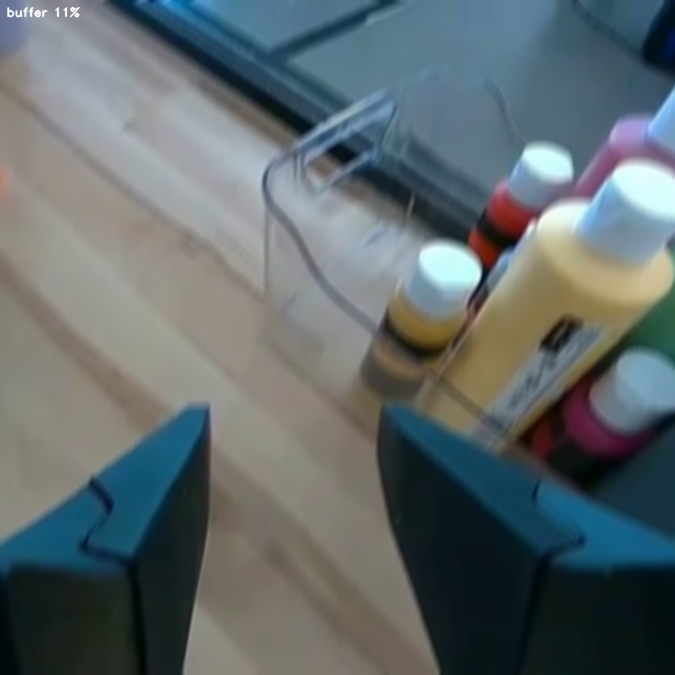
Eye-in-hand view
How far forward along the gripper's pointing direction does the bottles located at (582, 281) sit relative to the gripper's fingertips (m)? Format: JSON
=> {"answer_m": 0.104}
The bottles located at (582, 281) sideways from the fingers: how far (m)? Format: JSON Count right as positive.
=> {"right_m": 0.103}
